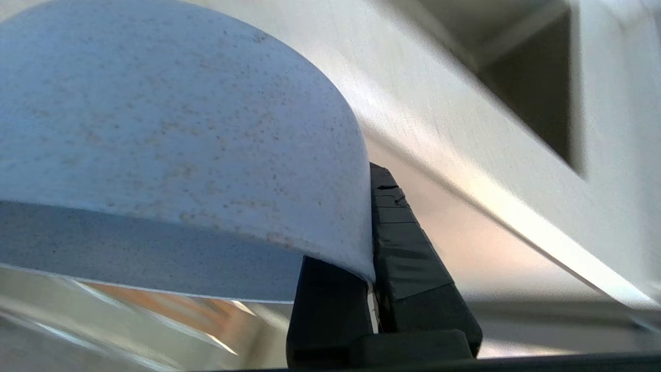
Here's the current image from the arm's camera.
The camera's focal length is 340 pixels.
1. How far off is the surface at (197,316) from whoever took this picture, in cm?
Close to 43.0 cm.
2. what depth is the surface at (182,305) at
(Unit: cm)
The depth is 42.9 cm.
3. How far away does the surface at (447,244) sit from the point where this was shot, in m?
I'd say 0.510 m.
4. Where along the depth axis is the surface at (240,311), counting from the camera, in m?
It's 0.457 m away.
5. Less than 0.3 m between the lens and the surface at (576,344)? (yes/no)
No
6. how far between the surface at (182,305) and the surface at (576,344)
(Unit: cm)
Straight line: 62.7 cm.
